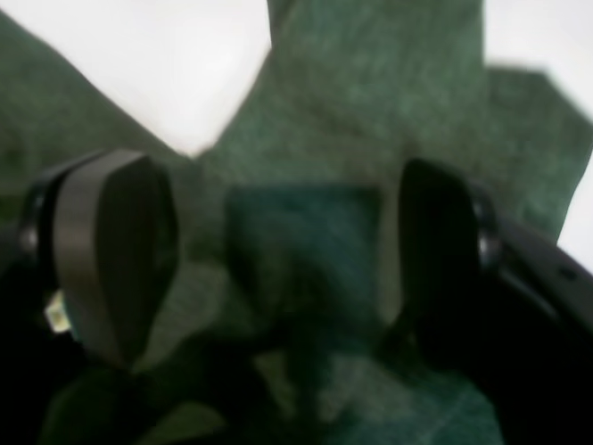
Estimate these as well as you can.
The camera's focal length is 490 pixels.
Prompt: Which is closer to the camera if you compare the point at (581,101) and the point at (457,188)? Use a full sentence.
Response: Weighing the point at (581,101) against the point at (457,188) for camera distance, the nearer is the point at (457,188).

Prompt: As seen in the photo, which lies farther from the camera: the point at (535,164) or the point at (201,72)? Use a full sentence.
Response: Of the point at (535,164) and the point at (201,72), the one farther from the camera is the point at (201,72).

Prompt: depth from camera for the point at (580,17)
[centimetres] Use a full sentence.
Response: In camera coordinates, the point at (580,17) has a depth of 14.2 cm.

